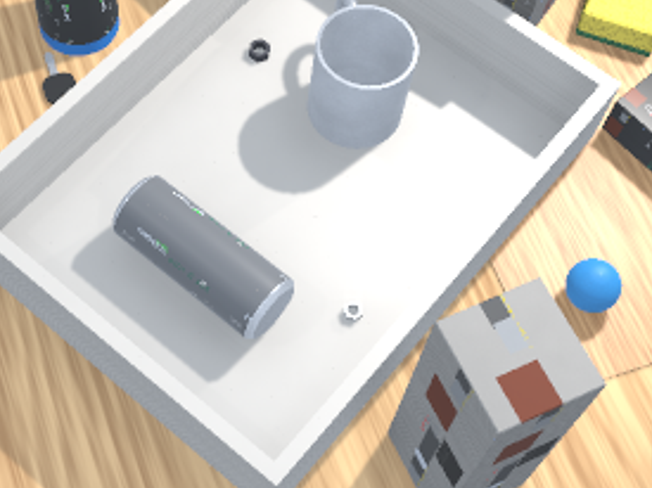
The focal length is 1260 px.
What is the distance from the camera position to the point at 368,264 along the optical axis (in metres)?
0.94

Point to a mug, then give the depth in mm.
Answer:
[361,60], 1002 mm

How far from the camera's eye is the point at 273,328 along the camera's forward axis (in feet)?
2.99

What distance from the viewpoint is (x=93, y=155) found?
0.96 m

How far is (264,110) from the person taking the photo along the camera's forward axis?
99.2 cm

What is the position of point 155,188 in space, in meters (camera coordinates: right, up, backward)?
(-0.122, 0.040, -0.895)

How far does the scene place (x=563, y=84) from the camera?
38.23 inches

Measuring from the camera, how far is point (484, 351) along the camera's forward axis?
70.4cm

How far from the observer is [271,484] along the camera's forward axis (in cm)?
79.3

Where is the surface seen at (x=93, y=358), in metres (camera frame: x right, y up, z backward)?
(-0.163, -0.081, -0.876)

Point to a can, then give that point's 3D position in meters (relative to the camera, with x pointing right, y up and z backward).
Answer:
(202, 257), at (-0.086, -0.009, -0.874)

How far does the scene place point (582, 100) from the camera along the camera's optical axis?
971 mm
